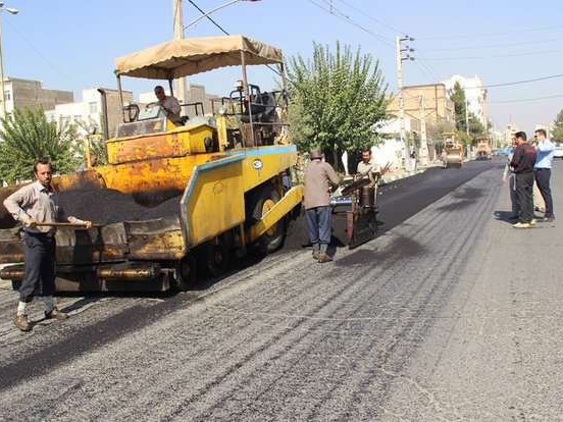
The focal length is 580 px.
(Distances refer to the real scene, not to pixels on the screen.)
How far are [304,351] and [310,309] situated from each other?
1211 millimetres

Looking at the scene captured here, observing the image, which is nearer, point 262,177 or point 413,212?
point 262,177

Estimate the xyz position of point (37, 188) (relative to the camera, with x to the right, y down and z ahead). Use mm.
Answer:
(-2449, -230, 5815)

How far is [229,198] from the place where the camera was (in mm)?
7113

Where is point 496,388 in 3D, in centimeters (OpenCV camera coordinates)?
(138, 114, 374)

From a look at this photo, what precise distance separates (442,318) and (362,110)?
2189cm

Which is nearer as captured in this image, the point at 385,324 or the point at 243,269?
the point at 385,324

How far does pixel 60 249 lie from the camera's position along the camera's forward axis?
21.5ft

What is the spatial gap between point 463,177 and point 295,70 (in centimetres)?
973

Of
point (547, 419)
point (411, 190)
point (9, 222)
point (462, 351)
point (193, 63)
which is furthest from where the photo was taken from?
point (411, 190)

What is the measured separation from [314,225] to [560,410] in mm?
5476

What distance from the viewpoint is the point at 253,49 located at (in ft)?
28.3

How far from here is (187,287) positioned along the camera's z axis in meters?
6.79

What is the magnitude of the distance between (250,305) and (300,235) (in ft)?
14.4

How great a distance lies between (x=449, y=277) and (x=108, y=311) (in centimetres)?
390

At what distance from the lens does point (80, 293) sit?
276 inches

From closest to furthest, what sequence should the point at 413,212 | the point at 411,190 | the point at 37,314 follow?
the point at 37,314, the point at 413,212, the point at 411,190

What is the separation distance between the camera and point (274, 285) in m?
6.89

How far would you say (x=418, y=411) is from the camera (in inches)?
136

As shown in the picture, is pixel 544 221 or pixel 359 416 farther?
pixel 544 221

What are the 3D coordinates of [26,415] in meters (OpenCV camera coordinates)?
(-1.60, 1.28, 3.64)

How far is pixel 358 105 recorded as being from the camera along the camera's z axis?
26.3 metres

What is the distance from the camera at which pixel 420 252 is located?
343 inches
